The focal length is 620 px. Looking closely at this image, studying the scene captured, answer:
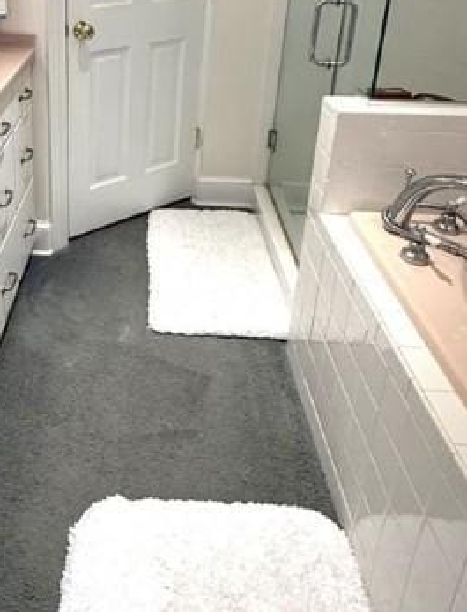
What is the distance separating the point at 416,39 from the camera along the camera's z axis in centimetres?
198

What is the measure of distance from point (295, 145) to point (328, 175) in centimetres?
91

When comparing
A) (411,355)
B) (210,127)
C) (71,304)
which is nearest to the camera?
(411,355)

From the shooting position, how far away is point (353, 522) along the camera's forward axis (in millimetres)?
1574

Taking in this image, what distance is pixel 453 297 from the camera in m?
1.42

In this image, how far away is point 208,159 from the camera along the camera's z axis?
9.59ft

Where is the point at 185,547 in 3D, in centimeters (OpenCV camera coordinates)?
(-12, 52, 152)

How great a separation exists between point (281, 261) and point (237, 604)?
4.31 feet

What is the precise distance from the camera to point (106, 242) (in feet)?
8.60

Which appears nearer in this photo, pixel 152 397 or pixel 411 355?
pixel 411 355

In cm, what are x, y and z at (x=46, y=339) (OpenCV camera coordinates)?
(-63, 10, 206)

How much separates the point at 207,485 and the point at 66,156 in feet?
4.46

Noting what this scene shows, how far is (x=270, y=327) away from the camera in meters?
2.25

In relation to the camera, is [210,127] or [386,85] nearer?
[386,85]

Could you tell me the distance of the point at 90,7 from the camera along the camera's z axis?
211 cm

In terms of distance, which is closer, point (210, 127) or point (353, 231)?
point (353, 231)

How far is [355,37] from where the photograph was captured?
6.41 feet

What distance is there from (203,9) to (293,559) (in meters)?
2.09

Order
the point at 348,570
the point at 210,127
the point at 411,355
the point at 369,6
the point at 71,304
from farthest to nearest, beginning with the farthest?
the point at 210,127 → the point at 71,304 → the point at 369,6 → the point at 348,570 → the point at 411,355

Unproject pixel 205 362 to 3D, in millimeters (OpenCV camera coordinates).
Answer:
(-102, 166, 2082)

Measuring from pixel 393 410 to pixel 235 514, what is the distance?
51 cm

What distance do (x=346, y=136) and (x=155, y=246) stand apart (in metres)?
1.16

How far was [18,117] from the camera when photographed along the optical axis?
193 cm
